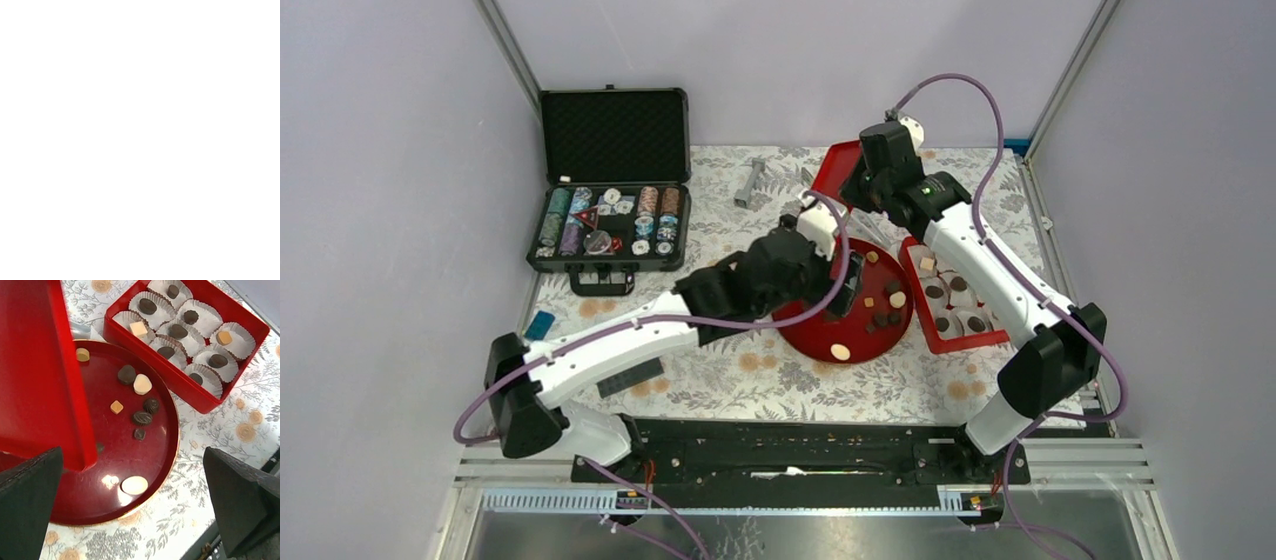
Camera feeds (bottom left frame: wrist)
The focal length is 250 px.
The straight-line distance between the gripper tips and the plate near column 122, row 455 is 0.265 metres.
